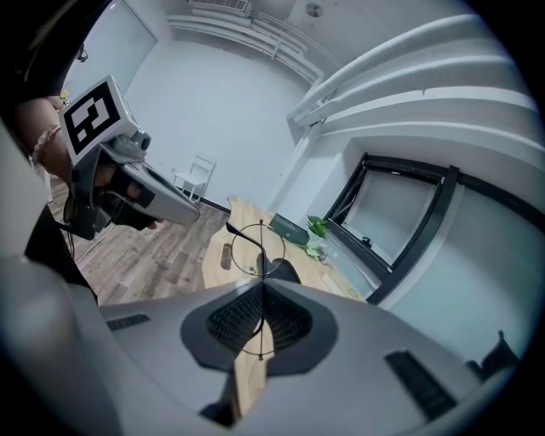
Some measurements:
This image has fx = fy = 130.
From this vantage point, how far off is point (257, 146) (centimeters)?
roughly 185.2 centimeters
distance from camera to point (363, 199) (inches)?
roughly 47.3 inches
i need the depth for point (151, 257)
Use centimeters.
roughly 84.4 centimeters
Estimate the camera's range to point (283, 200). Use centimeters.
roughly 194.8 centimeters
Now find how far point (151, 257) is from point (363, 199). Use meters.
roughly 2.123 meters
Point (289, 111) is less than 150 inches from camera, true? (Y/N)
Y
